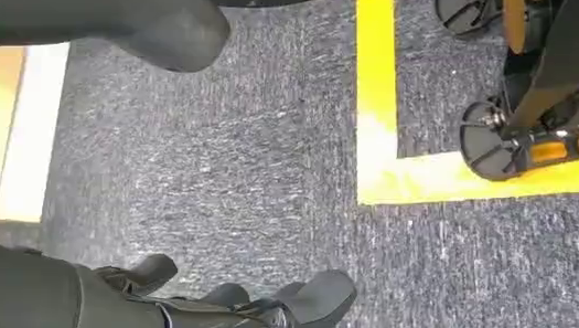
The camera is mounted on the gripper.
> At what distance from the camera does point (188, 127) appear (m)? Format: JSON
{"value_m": 0.850}
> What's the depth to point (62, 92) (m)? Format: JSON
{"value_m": 1.162}
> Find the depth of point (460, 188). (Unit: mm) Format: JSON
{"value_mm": 560}
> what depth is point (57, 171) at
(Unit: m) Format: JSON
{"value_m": 1.113}
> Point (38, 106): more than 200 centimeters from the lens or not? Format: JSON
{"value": false}
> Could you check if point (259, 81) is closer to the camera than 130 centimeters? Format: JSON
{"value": true}
